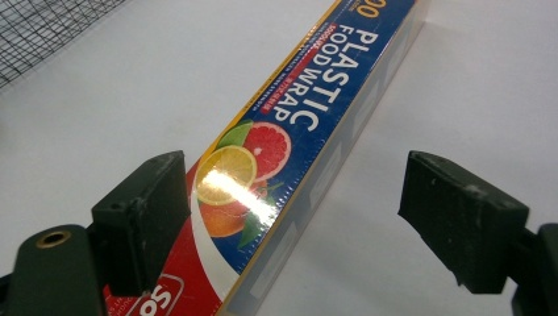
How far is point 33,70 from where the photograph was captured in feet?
1.004

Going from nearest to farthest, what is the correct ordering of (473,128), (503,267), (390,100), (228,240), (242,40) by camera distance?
(503,267), (228,240), (473,128), (390,100), (242,40)

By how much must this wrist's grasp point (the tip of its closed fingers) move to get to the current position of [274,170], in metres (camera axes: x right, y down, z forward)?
(-0.011, -0.003, 0.016)

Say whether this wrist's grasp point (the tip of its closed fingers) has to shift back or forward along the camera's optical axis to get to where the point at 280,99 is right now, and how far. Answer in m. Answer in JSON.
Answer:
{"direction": "forward", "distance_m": 0.039}

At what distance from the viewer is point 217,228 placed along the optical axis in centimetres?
11.7

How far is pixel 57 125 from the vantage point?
24.9 centimetres

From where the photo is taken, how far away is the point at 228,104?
23.0cm

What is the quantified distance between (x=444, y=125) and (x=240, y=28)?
21.0 centimetres

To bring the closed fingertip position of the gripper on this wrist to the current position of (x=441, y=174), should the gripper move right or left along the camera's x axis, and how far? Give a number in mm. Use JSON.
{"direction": "right", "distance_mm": 37}

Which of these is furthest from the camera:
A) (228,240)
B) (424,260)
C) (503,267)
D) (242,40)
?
(242,40)

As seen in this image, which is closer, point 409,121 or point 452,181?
point 452,181

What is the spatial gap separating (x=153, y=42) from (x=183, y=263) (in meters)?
0.265

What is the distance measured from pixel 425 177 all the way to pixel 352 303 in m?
0.085

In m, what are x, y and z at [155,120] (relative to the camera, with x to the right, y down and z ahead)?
(-0.099, -0.031, 0.233)

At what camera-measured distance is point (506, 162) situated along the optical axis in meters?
0.167

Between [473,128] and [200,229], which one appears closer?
[200,229]

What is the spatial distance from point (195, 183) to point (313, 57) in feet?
0.320

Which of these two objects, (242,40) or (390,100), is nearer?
(390,100)

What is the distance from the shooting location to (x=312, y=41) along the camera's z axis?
0.173 m

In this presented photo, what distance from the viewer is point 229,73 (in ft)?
0.826

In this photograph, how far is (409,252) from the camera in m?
0.149

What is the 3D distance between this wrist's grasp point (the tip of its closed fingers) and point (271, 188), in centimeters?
1.7

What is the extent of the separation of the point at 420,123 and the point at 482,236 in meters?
0.140

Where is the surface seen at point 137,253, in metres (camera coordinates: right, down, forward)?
(-0.033, 0.022, 0.067)

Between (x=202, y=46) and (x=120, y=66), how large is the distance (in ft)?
0.278

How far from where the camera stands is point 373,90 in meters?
0.174

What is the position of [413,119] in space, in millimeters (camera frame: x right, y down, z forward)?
(93, -27, 194)
